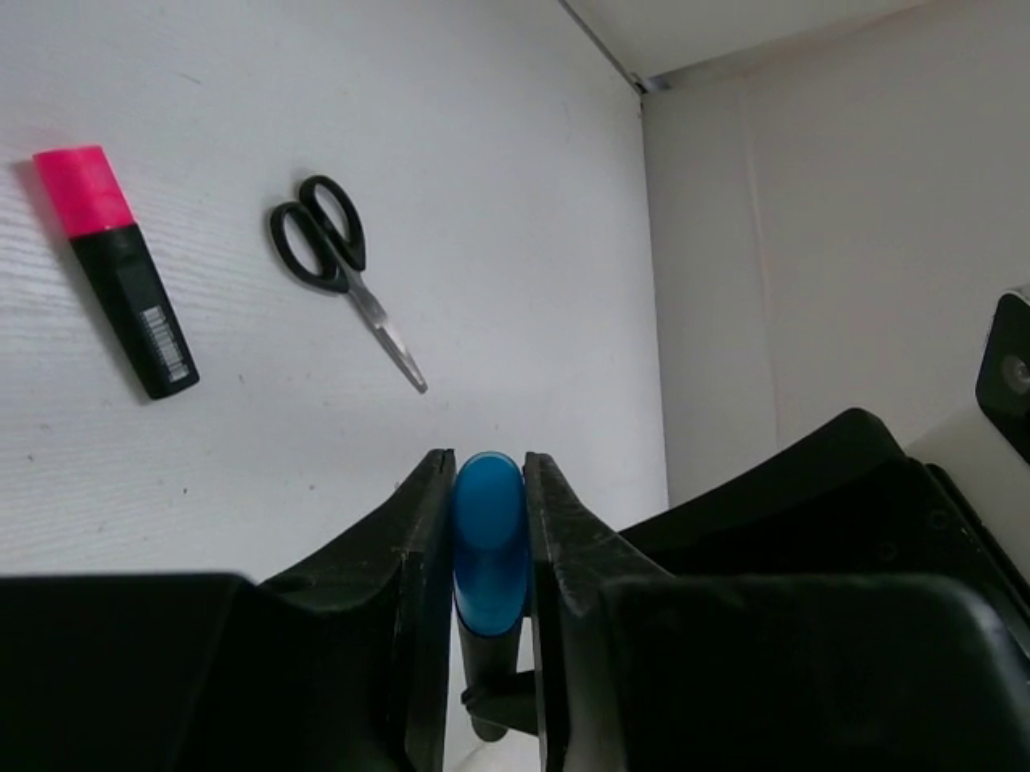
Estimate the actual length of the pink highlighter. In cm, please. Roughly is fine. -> Roughly 10 centimetres.
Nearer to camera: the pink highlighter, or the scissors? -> The pink highlighter.
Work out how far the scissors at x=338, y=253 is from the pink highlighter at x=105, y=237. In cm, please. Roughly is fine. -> Roughly 14 centimetres.
